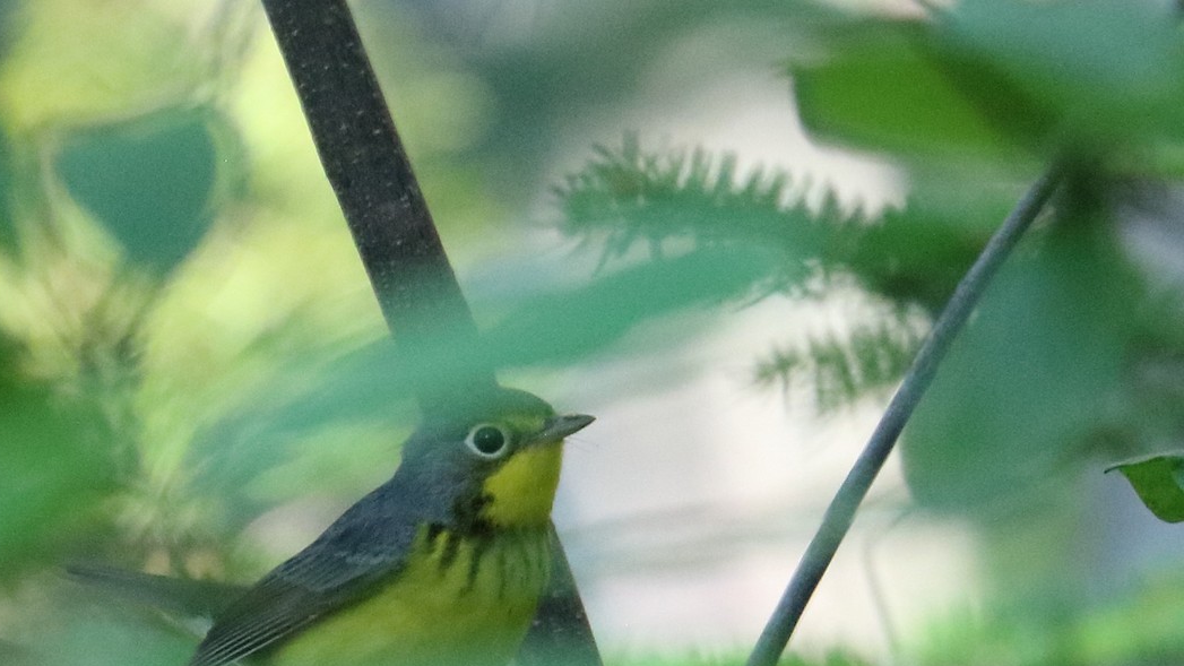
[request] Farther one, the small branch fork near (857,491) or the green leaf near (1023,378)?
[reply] The small branch fork.
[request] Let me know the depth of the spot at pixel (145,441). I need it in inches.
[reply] 12.6 inches.
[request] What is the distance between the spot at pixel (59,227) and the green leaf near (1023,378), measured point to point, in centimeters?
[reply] 18.1 centimeters.
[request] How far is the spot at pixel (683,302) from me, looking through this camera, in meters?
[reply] 0.299 meters.
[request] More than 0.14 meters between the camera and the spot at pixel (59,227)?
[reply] Yep.
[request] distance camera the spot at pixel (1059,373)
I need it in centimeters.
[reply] 43.4 centimeters.
